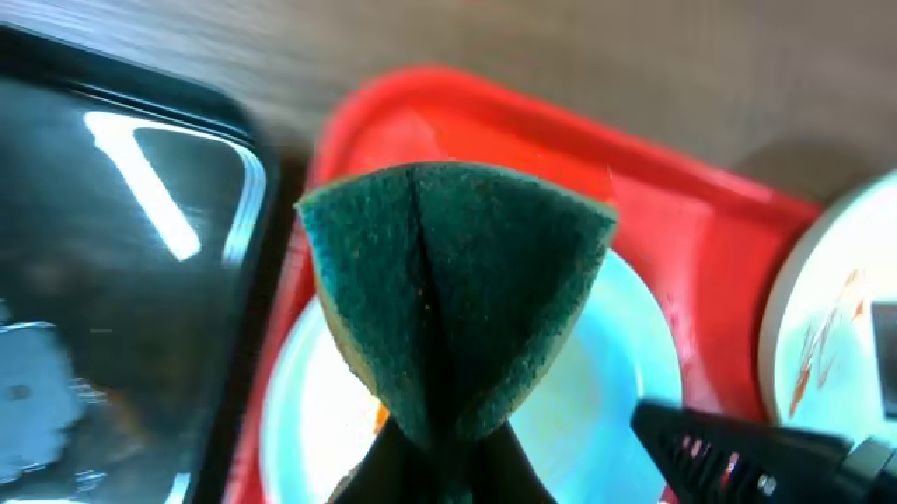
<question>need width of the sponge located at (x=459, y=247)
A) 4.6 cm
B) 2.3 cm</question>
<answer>A)</answer>
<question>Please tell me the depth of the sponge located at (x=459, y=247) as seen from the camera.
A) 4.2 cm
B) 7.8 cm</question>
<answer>B)</answer>
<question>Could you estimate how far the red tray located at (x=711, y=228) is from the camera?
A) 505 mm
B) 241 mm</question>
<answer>B)</answer>
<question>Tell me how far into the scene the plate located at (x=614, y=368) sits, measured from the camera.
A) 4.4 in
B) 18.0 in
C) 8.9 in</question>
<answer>C)</answer>
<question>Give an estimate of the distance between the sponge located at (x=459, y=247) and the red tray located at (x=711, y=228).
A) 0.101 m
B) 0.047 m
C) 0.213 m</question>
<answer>C)</answer>
